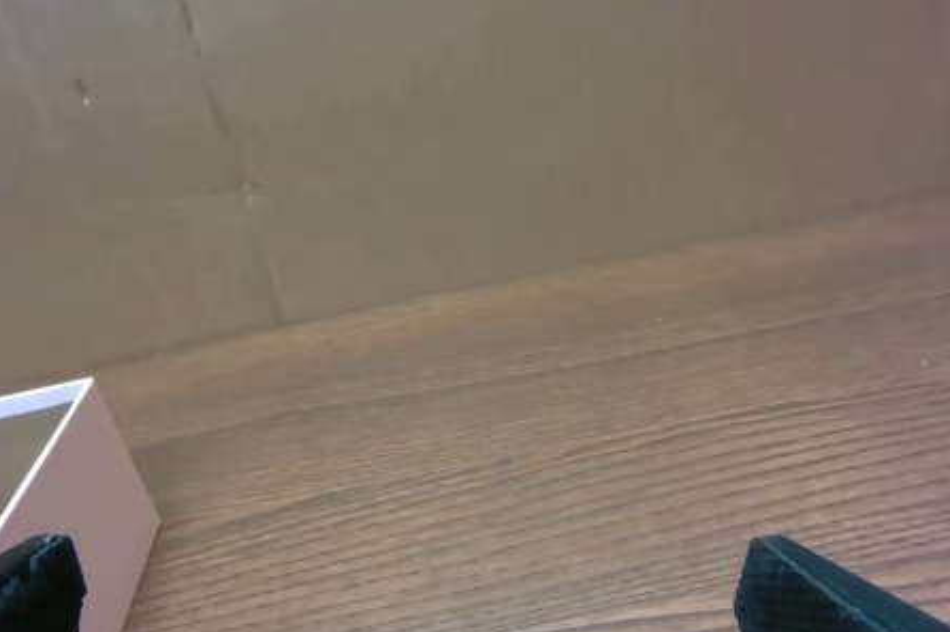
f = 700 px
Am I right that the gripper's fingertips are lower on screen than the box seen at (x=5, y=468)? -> Yep.
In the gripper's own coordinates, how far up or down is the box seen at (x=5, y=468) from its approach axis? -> Down 16.8 centimeters.
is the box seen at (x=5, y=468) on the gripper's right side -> Nope.
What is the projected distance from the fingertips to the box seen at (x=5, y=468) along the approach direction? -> 25.1 centimeters.
